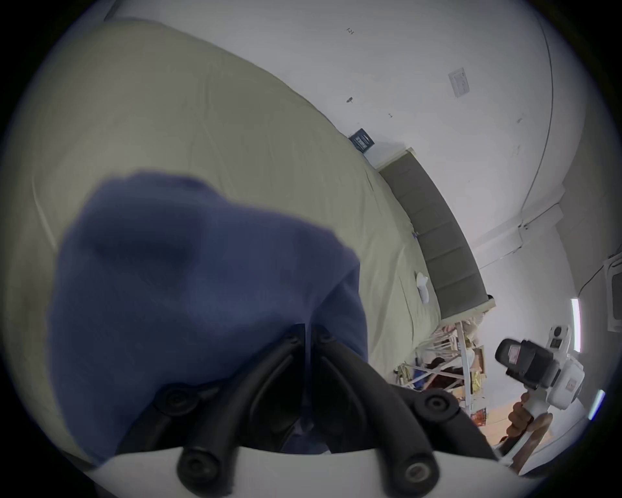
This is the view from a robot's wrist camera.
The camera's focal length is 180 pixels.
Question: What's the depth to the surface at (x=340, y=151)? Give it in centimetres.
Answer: 59.1 centimetres

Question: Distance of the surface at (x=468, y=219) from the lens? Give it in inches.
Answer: 72.9 inches

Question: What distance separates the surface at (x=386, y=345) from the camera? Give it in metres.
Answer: 0.283 metres

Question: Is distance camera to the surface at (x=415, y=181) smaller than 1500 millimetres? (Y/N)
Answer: Y

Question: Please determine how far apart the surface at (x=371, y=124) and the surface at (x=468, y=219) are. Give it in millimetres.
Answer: 1954 millimetres

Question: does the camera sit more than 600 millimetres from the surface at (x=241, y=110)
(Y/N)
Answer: N

